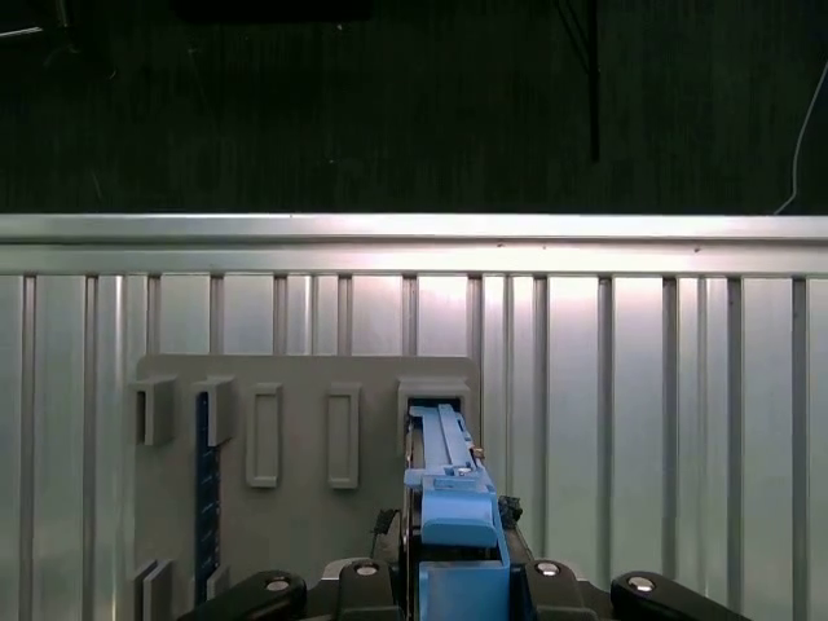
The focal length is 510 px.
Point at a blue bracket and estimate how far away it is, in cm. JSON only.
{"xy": [458, 511], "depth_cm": 12.5}
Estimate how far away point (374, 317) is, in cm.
31.3
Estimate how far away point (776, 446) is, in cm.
30.9
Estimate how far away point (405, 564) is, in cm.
12.7
